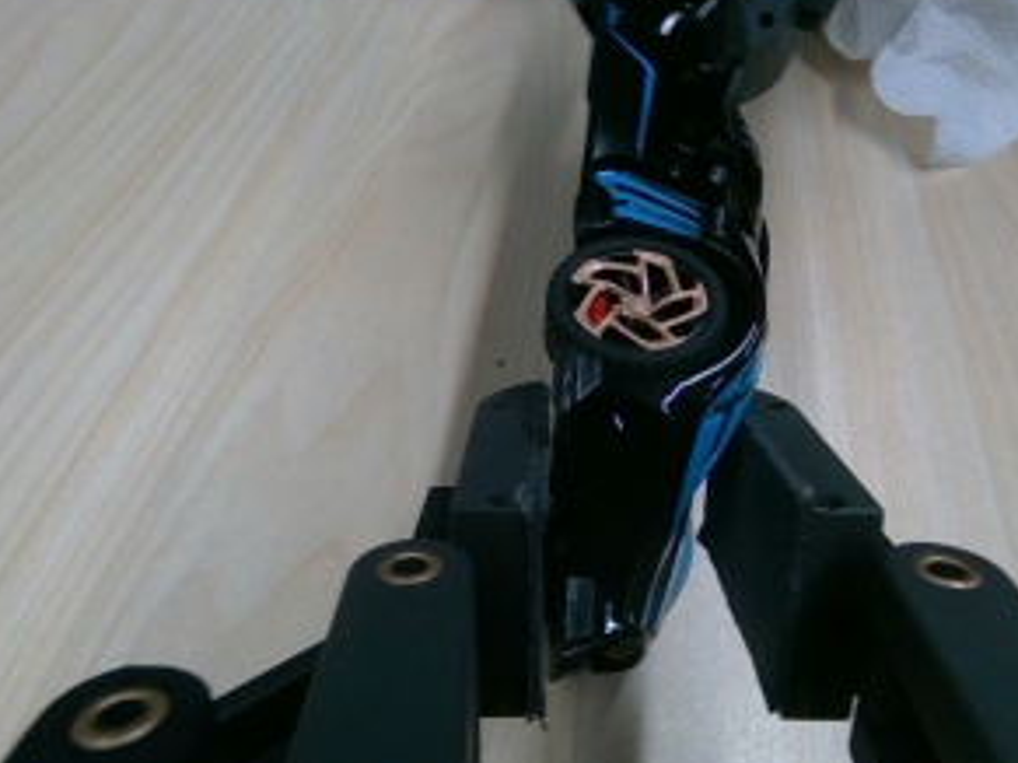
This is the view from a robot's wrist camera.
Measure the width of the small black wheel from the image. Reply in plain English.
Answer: About 20 mm, judging by the image.
